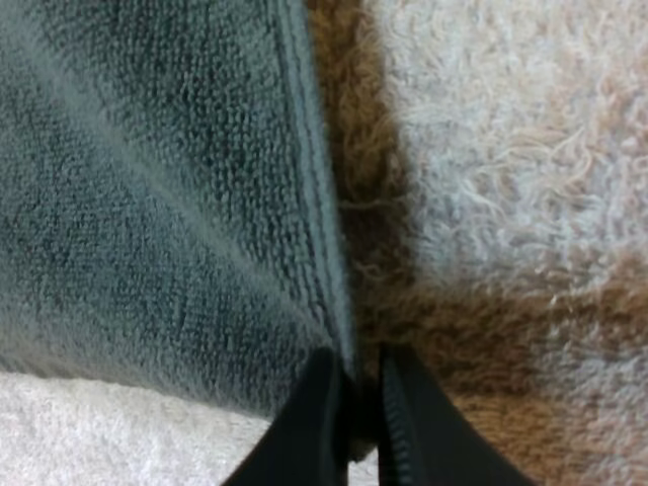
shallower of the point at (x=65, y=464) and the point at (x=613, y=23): point at (x=613, y=23)
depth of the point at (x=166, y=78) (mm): 133
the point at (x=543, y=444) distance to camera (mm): 123
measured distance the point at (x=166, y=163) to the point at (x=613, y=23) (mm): 93
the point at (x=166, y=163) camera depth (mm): 139
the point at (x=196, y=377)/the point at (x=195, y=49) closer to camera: point at (x=195, y=49)
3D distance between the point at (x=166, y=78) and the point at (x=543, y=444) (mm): 109
